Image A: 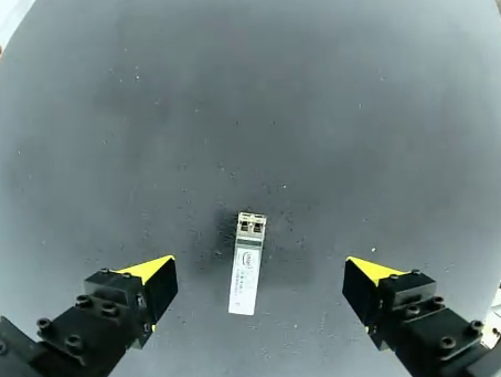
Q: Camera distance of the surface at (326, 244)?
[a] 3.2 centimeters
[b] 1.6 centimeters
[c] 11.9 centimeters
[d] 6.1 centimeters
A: [c]
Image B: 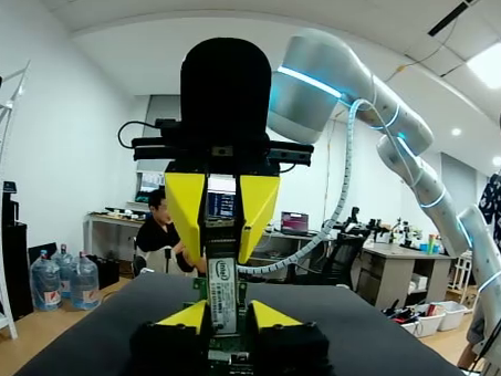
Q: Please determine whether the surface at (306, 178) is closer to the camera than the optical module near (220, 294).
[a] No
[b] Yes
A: [a]
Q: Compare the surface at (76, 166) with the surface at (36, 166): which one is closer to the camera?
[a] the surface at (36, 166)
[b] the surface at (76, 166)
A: [a]
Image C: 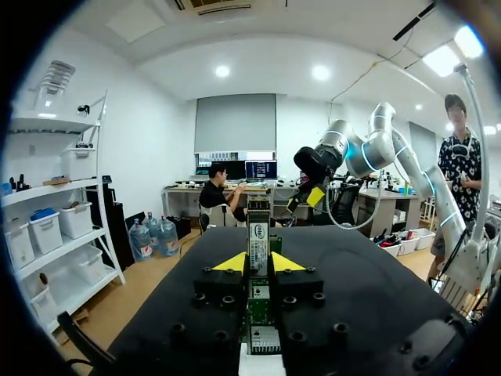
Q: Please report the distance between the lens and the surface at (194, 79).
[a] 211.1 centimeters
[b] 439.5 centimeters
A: [a]
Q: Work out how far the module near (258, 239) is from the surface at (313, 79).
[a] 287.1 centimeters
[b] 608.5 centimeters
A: [a]
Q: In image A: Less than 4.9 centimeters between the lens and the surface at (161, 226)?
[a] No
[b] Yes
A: [a]
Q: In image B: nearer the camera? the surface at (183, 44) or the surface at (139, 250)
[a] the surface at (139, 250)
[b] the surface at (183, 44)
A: [a]
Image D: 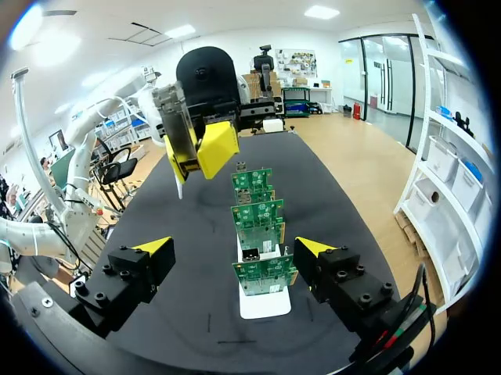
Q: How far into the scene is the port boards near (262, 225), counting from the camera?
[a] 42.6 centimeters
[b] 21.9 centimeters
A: [b]
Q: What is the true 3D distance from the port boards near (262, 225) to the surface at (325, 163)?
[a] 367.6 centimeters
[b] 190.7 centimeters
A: [b]
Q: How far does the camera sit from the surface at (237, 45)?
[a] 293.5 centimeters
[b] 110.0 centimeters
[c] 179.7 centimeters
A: [a]
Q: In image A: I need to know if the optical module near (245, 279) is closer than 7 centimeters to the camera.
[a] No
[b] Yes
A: [a]
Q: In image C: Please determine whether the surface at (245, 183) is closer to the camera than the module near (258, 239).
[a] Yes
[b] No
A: [b]
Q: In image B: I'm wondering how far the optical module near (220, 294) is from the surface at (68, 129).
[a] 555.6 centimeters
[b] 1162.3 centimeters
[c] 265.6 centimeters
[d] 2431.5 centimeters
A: [c]
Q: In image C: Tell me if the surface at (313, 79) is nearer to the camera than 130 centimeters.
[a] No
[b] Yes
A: [a]
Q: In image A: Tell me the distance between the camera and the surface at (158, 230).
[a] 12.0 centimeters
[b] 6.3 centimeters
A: [a]
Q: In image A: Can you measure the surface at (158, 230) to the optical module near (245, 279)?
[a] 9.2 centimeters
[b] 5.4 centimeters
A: [b]
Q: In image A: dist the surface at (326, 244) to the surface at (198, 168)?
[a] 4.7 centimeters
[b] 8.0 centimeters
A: [b]
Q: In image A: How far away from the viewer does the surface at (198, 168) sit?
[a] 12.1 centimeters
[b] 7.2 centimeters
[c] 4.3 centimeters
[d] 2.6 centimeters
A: [a]
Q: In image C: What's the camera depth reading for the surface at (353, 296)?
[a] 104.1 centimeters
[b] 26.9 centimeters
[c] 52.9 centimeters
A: [b]
